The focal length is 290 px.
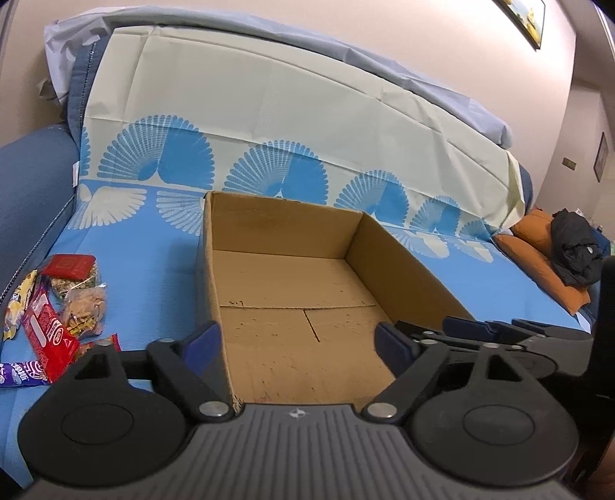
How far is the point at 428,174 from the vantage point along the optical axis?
852 millimetres

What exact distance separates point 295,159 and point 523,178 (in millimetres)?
1244

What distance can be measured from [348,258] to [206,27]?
633 millimetres

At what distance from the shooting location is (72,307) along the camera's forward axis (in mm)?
245

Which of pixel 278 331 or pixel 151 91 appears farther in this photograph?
pixel 151 91

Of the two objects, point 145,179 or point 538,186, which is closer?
point 145,179

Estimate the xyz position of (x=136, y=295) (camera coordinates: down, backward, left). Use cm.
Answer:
(5.4, -35.4, 23.0)

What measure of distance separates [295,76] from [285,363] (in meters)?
0.633

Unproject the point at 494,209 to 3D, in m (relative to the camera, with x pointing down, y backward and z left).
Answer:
(-0.217, -1.069, -0.884)

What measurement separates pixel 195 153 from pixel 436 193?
772 millimetres

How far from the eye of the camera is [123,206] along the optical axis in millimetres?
524

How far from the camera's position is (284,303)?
0.400m

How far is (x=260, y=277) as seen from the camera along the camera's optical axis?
1.417 ft

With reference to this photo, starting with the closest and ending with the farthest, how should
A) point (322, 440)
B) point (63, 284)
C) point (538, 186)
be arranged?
point (322, 440) → point (63, 284) → point (538, 186)

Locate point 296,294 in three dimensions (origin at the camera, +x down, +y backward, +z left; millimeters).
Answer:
(55, -423, 5)

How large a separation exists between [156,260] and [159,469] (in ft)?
1.472

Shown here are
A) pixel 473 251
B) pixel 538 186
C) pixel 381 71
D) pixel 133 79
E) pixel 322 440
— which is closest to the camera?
pixel 322 440

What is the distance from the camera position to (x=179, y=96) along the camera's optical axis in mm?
521

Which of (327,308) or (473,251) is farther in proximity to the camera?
(473,251)

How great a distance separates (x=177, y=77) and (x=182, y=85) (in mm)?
25

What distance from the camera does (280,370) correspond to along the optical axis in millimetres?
303

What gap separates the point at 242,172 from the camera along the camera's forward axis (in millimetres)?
645

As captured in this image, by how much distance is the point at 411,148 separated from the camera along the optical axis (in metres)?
0.792
